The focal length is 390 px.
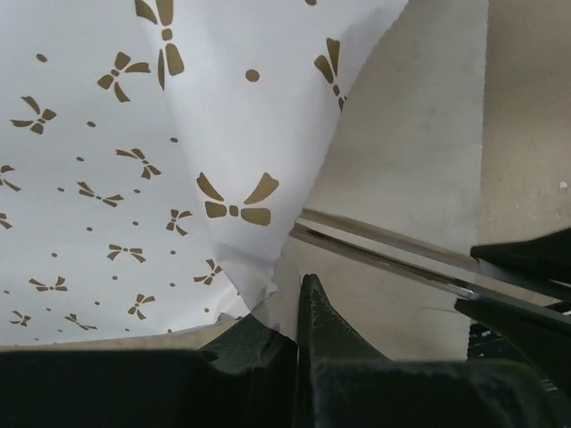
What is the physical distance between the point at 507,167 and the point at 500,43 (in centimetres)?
8.6

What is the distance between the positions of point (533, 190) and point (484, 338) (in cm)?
12.9

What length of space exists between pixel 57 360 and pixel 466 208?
0.233 metres

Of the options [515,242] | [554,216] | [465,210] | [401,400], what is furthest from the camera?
[554,216]

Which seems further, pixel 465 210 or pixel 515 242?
pixel 465 210

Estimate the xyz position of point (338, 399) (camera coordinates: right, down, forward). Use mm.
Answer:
(4, 15, 30)

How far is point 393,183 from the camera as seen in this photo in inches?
9.37

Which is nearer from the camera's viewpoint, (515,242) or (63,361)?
(63,361)

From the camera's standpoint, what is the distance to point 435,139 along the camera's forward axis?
0.222m

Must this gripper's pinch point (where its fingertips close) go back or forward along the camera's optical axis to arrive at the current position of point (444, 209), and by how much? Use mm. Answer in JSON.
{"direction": "forward", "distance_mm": 83}

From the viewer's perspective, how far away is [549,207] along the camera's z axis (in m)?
0.272

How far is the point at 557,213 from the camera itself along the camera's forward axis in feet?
0.891

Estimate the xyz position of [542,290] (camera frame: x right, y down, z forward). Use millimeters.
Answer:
(91, 27, 128)

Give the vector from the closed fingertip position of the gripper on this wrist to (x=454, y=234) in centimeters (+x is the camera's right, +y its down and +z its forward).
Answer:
(10.0, -1.3, 8.4)

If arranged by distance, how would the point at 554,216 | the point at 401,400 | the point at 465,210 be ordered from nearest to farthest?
the point at 401,400 < the point at 465,210 < the point at 554,216

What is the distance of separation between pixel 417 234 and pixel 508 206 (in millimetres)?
95

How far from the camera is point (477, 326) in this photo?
30.5 centimetres

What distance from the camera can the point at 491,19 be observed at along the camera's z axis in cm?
24.6

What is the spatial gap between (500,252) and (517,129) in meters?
0.166

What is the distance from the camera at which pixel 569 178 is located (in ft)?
0.865

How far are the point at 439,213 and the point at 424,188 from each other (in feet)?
0.061

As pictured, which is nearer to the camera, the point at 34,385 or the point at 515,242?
the point at 34,385

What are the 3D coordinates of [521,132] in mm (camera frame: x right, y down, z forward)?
(170, -59, 261)

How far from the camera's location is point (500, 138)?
26.5 centimetres

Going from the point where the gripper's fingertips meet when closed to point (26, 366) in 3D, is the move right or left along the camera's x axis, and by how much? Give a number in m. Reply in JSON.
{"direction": "left", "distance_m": 0.029}

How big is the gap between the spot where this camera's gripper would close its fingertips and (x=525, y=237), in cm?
22.6

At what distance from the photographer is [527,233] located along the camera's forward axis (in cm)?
28.0
